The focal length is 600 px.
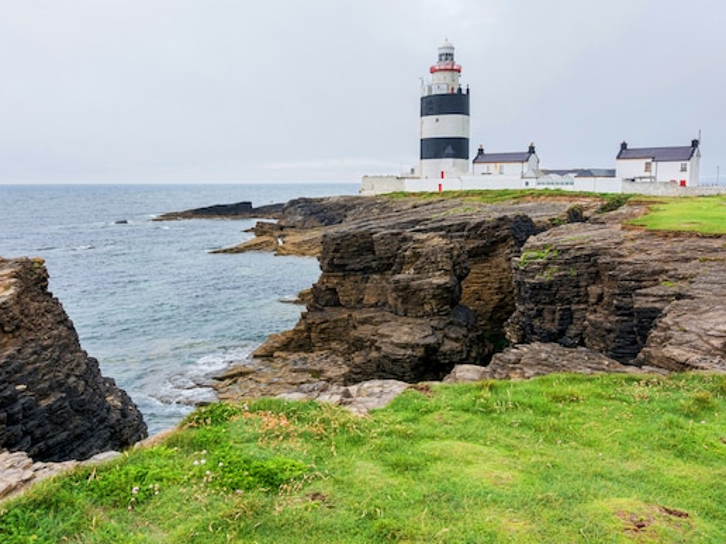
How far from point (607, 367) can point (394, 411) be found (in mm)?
6642

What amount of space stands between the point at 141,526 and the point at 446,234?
1011 inches

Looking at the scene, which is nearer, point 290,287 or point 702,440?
point 702,440

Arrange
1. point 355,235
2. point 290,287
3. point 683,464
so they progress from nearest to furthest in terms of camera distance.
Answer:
point 683,464 → point 355,235 → point 290,287

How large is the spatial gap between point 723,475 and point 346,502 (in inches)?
210

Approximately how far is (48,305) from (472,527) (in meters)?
13.8

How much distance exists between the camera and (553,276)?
22542 mm

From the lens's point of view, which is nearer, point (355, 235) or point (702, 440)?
point (702, 440)

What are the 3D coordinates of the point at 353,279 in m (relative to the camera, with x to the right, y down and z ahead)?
(-0.48, 0.37, 31.79)

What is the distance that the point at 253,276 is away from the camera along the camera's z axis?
179 feet

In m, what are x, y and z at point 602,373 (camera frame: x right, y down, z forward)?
(5.51, 2.33, 13.65)

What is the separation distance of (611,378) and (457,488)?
5.86 metres

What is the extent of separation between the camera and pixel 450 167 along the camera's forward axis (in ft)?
227

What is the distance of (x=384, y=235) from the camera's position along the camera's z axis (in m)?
32.0

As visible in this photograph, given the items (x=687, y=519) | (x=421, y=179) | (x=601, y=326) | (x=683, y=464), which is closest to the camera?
(x=687, y=519)

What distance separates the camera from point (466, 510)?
24.9 feet

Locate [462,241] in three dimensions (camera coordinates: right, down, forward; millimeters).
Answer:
(5182, -1618, 31064)

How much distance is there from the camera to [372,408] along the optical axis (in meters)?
11.8

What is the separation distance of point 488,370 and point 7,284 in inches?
484

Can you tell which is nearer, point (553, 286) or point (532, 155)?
point (553, 286)

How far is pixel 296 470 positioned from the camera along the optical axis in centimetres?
865

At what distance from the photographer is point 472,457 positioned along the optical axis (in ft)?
29.9

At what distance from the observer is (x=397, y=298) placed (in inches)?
1133
